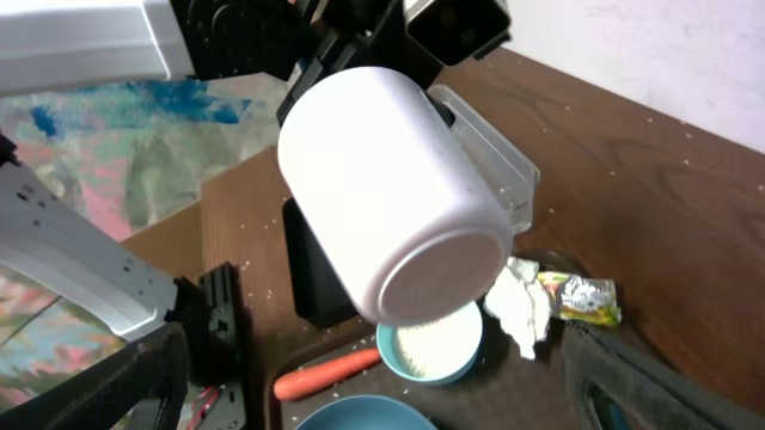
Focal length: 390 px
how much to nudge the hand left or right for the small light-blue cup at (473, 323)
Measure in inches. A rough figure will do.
The off-center distance of the small light-blue cup at (473, 323) from the gripper centerline is 4 in to the right.
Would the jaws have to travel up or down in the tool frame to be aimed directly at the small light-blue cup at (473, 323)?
To aim directly at the small light-blue cup at (473, 323), the end effector must shift, in its own frame, down.
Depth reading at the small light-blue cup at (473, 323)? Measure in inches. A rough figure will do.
From the lens, the small light-blue cup at (473, 323) is about 17 in away.
